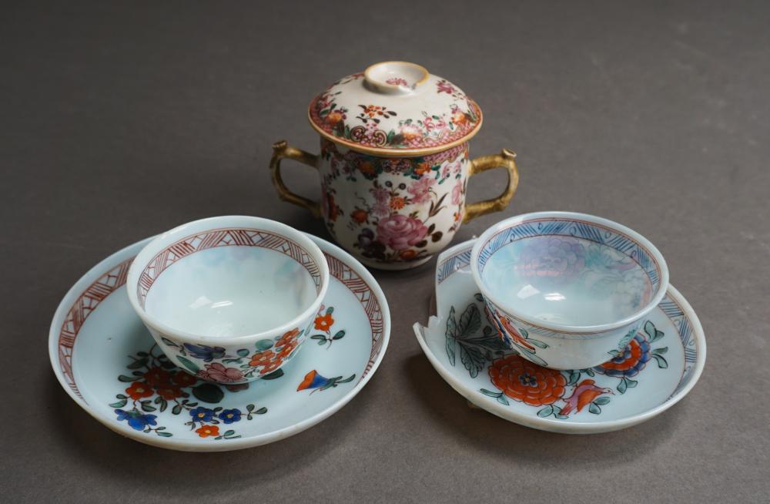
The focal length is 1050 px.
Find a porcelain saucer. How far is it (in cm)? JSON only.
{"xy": [196, 404], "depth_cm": 39.1}
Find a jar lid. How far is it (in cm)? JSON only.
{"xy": [396, 111], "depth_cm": 43.5}
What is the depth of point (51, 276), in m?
0.477
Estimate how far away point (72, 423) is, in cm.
40.0
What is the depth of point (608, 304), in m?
0.437
